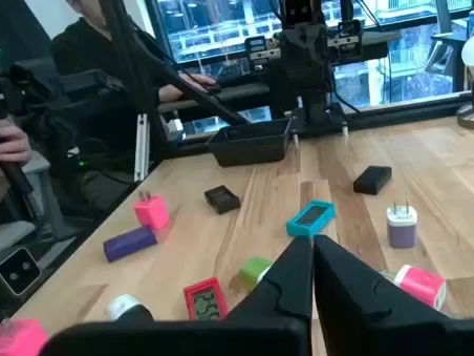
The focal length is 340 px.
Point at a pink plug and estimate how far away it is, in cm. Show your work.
Location: (150, 208)
Endpoints: (134, 204), (168, 218)
Size in pixels = √((168 - 134)² + (218 - 204)²) = 37 px
Real size ≈ 5.1 cm
Depth = focal length × real size / size in pixels = 340 × 5.1 / 37 = 46.9 cm
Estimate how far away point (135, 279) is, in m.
0.392
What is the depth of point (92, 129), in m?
0.833
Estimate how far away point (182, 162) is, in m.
0.736
